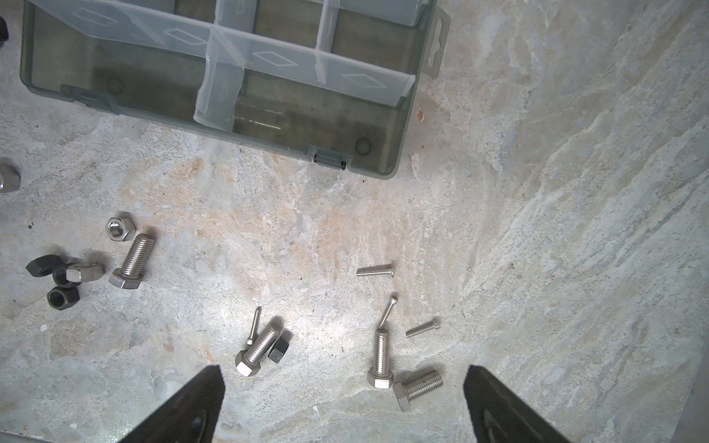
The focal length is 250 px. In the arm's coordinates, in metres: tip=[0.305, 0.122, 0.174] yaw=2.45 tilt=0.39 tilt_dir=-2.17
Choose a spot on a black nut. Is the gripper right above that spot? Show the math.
Black nut: at (278, 349)
Going straight down, the gripper lands at: (345, 277)
Offset right in the image ≈ -0.066 m
Offset up in the image ≈ -0.063 m
Image right, in the arm's axes = (cos(yaw), sin(yaw)) = (cos(2.45), sin(2.45)) = (-0.770, 0.638)
Image up, in the arm's axes = (-sin(yaw), cos(yaw)) = (-0.638, -0.770)
Move = offset right * image right + offset up * image up = -0.066 * (-0.770, 0.638) + (-0.063) * (-0.638, -0.770) = (0.091, 0.006) m
New position = tip + move = (0.305, 0.122) + (0.091, 0.006) = (0.396, 0.128) m
Distance to move = sqrt(0.091^2 + 0.006^2) = 0.091 m
Lined up (within 0.02 m)? 0.091 >= 0.02, so no
